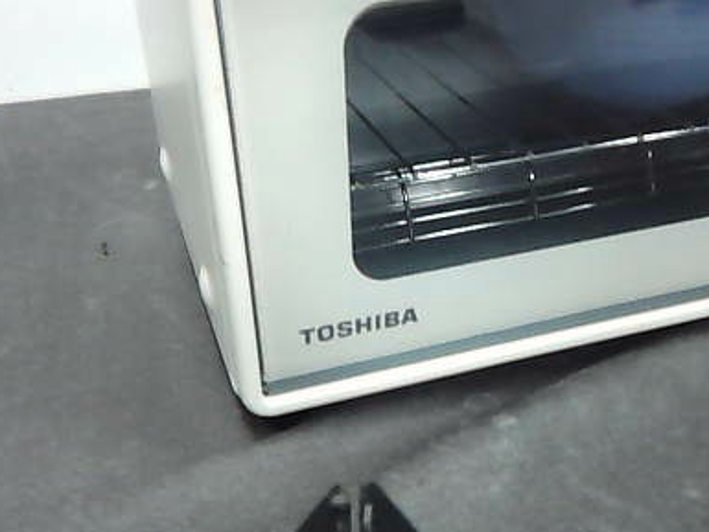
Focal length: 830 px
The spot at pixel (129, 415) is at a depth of 32.5 centimetres.
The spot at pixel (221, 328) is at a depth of 29.2 centimetres.
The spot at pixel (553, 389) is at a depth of 32.7 centimetres.
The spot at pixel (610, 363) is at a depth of 34.0 centimetres.
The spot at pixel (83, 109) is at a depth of 63.8 centimetres.
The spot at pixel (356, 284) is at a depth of 27.3 centimetres.
